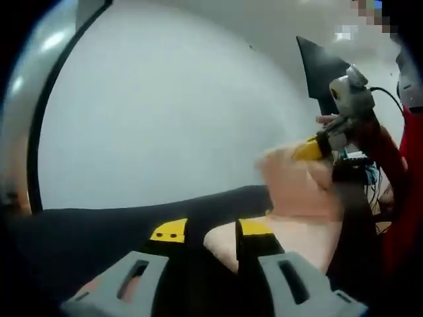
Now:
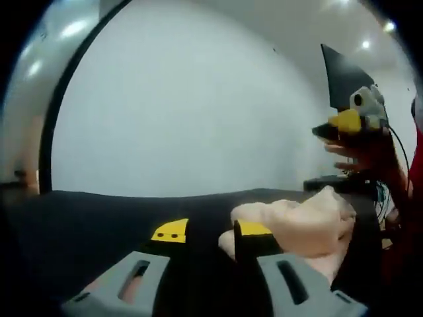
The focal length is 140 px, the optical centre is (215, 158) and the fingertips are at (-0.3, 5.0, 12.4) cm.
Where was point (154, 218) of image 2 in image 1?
[149, 224]
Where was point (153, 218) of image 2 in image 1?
[148, 225]
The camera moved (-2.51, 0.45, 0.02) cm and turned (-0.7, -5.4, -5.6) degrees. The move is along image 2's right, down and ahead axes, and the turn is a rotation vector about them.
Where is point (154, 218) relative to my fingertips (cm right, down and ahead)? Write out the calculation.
Match in image 1: (149, 224)
Lens distortion: too large to triangulate
Depth ≈ 28.4 cm
Right of the camera ≈ -14.1 cm
Down from the camera ≈ 14.1 cm
Offset = (right, down, depth) − fingertips = (-14.1, 14.1, 28.4) − (-0.3, 5.0, 12.4) = (-13.8, 9.1, 16.0) cm
Is that point where the fingertips would close? no
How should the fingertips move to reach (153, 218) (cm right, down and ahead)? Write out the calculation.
Match in image 1: (148, 225)
Lens distortion: too large to triangulate
Depth ≈ 28.4 cm
Right of the camera ≈ -14.4 cm
Down from the camera ≈ 14.1 cm
Offset = (right, down, depth) − fingertips = (-14.4, 14.1, 28.4) − (-0.3, 5.0, 12.4) = (-14.1, 9.1, 16.0) cm
Is that point where the fingertips would close? no
